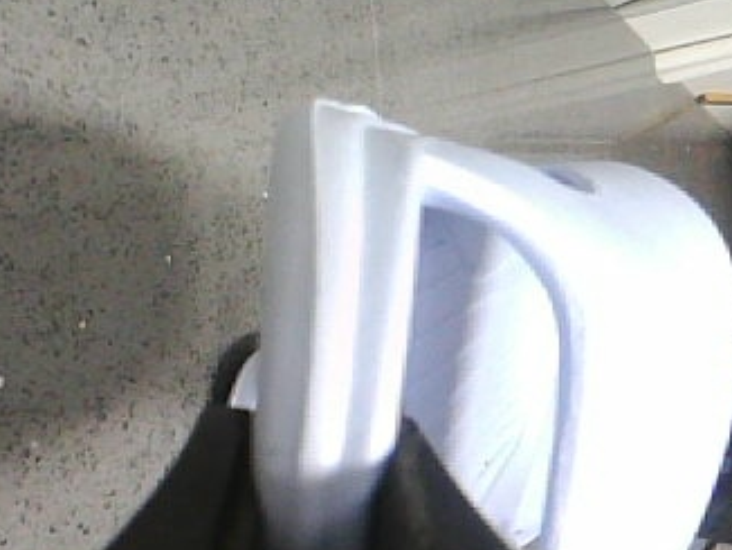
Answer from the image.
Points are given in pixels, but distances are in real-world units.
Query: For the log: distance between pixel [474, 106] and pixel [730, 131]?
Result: 41.6 in
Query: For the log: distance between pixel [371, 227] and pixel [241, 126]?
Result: 13.3 in
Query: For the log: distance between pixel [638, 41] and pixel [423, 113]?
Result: 25.2 in
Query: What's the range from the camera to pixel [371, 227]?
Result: 4.4 in
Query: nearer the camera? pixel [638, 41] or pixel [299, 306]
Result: pixel [299, 306]
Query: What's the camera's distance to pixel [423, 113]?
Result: 24.3 in
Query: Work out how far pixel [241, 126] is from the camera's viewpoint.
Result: 17.3 in
